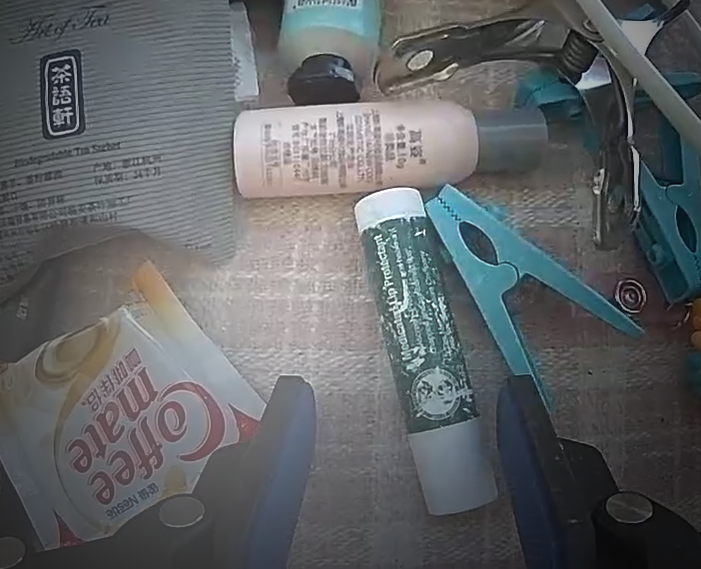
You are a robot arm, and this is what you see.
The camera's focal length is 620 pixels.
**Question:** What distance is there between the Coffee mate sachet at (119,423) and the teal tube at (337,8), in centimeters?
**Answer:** 10.5

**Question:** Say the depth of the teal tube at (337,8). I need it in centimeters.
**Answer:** 13.3

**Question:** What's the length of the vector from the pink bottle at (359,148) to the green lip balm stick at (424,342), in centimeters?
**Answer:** 4.3

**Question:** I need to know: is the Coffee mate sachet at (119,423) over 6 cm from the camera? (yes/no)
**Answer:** yes

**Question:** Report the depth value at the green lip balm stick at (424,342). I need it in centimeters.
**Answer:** 12.4

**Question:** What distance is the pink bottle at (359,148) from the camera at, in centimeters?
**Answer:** 12.9

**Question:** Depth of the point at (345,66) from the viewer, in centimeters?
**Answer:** 13.6

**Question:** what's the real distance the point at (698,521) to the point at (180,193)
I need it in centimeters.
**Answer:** 14.4

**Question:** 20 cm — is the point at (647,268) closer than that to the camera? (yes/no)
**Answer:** yes

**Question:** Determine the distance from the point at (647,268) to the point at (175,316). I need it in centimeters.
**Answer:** 11.2

